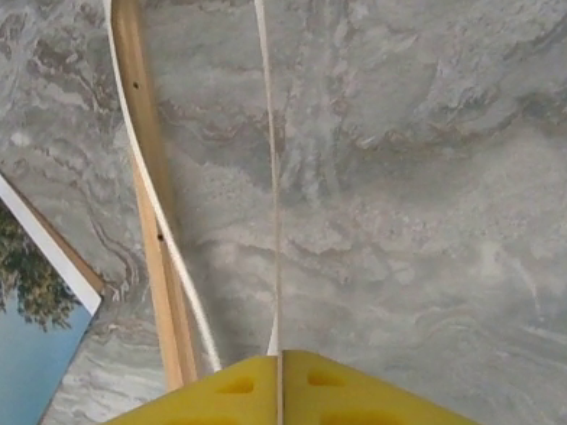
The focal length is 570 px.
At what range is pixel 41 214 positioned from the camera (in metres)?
0.49

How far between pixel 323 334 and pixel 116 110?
0.25 m

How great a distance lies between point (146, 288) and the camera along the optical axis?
0.41 m

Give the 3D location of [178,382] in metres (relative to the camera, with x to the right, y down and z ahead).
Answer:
(-0.068, 0.109, 0.371)

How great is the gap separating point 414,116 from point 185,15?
0.20 meters

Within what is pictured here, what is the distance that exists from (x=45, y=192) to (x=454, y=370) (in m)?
0.37

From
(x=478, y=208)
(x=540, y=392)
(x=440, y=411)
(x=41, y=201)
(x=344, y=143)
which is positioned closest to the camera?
(x=440, y=411)

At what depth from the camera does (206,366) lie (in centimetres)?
37.6

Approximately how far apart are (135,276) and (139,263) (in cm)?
1.0

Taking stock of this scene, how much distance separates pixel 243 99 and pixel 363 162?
0.10m

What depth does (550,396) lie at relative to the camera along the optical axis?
0.26 m

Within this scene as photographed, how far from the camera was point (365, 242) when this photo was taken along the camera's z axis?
12.62 inches

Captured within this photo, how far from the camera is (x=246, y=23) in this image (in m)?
0.38

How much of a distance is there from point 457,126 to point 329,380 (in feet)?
0.78

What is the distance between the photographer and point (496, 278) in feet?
0.92

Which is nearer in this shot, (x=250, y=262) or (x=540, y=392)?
(x=540, y=392)

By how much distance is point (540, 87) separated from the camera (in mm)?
273

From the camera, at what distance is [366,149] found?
32.4cm

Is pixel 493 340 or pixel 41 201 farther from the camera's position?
pixel 41 201

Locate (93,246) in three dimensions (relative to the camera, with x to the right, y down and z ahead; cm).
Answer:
(-15.2, 2.7, 45.2)

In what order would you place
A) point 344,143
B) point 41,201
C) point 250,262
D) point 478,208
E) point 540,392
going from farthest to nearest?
point 41,201, point 250,262, point 344,143, point 478,208, point 540,392

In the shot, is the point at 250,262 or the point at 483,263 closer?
the point at 483,263

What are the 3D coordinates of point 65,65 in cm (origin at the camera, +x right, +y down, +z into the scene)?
(-19.6, -13.2, 49.4)
